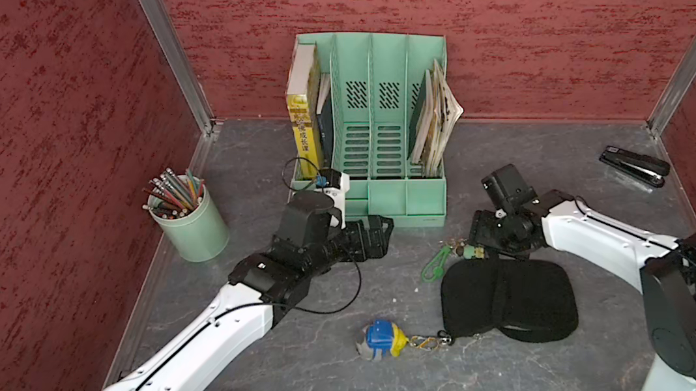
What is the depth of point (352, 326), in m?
0.894
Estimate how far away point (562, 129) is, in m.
1.225
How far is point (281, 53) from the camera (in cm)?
108.3
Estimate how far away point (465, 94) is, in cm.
119.5
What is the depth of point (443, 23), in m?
1.044
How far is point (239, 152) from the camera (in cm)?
117.4
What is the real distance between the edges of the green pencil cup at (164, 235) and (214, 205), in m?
0.119
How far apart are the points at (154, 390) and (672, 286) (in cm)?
51.7
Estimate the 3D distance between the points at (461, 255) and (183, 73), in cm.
77.3
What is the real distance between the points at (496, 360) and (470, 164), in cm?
45.6
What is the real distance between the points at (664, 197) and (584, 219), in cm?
58.7
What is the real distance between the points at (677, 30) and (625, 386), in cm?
76.1
